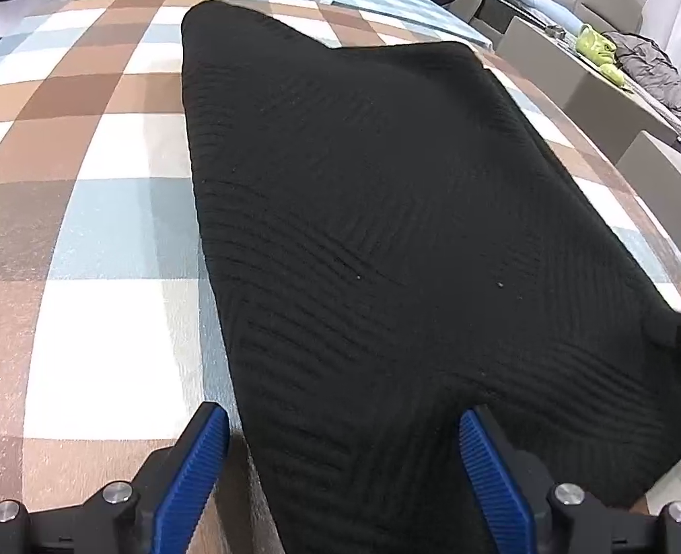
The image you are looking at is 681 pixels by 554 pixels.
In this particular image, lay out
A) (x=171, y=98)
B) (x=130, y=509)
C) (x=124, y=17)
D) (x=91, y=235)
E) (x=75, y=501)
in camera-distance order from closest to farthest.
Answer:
(x=130, y=509)
(x=75, y=501)
(x=91, y=235)
(x=171, y=98)
(x=124, y=17)

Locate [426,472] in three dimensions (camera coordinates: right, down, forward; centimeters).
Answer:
(2.8, 6.2, 12.0)

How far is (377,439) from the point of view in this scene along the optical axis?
0.406 ft

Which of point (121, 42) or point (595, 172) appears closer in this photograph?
point (121, 42)

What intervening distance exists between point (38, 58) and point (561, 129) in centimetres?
61.7

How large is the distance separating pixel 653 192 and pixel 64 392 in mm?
739

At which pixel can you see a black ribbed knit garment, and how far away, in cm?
(388, 229), 18.4 cm

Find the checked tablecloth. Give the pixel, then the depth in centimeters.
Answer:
(17, 255), 15.1 centimeters

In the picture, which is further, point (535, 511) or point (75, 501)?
point (75, 501)

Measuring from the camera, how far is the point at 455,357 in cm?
15.0

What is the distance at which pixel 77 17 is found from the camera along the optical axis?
34.1 centimetres

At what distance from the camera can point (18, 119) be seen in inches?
8.20

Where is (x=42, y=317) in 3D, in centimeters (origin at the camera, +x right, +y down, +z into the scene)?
(-12.4, 1.4, 13.9)

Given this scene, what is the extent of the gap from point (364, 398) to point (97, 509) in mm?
90

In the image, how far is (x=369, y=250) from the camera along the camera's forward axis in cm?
17.3

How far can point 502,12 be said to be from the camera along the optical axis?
2269 mm

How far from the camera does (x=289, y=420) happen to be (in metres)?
0.121

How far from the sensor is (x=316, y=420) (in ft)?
0.403

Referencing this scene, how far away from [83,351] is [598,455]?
0.705 ft
